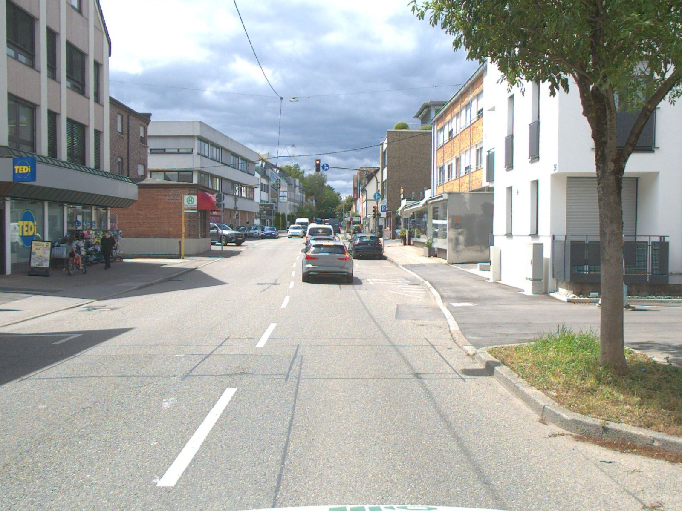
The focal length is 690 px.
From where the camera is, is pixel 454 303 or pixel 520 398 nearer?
pixel 520 398

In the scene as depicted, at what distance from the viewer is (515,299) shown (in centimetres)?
1817

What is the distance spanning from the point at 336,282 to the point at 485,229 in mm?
11274

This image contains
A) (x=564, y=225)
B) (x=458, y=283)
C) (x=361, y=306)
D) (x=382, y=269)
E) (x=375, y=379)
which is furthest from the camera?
(x=382, y=269)

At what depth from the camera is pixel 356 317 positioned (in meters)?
14.6

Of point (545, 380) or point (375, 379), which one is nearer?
point (545, 380)

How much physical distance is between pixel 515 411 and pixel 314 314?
8759mm

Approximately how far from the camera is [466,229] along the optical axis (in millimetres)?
34102

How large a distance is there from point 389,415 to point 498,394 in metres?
1.46

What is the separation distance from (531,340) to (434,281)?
51.3 feet

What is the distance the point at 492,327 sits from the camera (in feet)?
41.6

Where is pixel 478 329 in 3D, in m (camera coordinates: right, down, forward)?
(2.44, 1.25, 12.16)

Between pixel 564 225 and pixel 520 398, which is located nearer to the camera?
pixel 520 398

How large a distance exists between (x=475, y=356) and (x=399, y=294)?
11321 mm

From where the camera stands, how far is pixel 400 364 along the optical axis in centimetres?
896

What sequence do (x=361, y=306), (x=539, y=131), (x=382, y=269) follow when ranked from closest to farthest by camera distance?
(x=361, y=306) < (x=539, y=131) < (x=382, y=269)

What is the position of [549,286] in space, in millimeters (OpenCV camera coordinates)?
(5841, 831, 19248)

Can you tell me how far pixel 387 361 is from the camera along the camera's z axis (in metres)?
9.17

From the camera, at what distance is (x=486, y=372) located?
8.40 m

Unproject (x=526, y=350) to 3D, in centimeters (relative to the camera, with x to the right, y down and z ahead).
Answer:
(250, 122, 927)

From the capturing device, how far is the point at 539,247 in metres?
19.1

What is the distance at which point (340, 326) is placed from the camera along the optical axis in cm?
1294

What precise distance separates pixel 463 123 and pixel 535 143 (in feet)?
81.7
